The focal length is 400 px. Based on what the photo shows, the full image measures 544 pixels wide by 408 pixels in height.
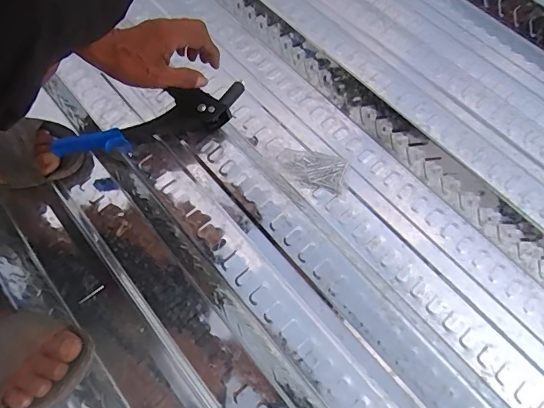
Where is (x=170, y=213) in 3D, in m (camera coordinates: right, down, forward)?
(-0.129, 0.012, 0.521)

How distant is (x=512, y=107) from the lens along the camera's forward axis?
55.3 cm

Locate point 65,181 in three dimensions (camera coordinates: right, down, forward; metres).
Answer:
(-0.303, -0.034, 0.613)

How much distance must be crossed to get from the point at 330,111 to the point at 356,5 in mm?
185

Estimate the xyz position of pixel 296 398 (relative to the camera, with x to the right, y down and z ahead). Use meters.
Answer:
(0.029, 0.222, 0.458)

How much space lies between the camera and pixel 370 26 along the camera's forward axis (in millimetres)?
637

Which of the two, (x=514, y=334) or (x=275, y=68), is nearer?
(x=514, y=334)

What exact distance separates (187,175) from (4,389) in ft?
0.997

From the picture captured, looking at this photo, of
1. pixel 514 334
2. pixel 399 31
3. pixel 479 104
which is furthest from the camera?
pixel 399 31

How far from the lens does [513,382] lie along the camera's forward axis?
448mm

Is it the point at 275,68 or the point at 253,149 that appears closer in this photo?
the point at 253,149

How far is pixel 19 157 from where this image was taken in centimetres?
58.1

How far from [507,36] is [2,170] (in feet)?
2.670

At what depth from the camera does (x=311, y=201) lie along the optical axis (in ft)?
1.838

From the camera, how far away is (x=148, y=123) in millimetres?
573

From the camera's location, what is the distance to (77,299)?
1.774 ft

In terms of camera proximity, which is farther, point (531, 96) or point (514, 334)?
point (531, 96)

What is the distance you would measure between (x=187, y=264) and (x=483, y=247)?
0.393m

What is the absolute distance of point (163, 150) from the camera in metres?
0.564

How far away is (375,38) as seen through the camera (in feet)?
2.073

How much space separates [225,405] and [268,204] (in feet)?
0.789

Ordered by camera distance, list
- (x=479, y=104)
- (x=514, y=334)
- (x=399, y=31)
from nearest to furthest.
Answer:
(x=514, y=334)
(x=479, y=104)
(x=399, y=31)

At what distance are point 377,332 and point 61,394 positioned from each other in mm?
344
